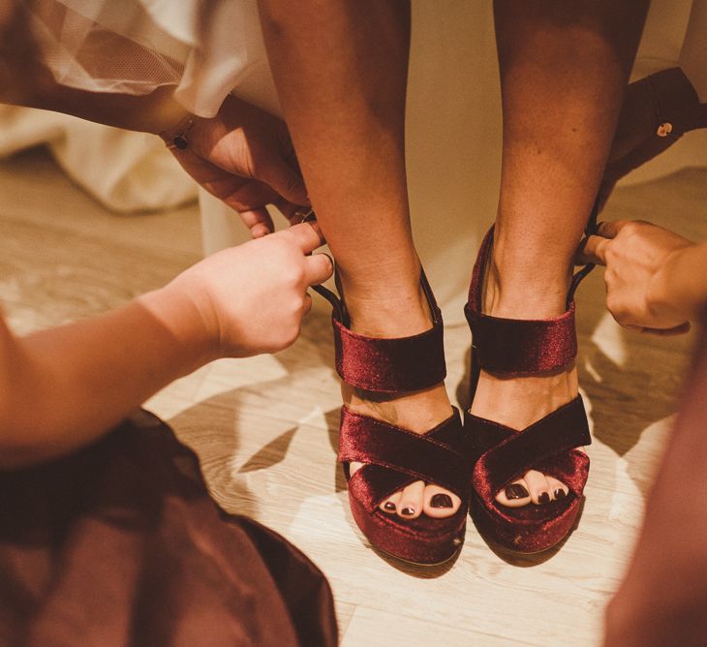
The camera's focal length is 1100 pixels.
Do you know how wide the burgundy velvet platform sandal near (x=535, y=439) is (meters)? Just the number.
0.088

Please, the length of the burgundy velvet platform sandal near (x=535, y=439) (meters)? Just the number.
0.240

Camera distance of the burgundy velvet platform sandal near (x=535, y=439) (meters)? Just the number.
0.817

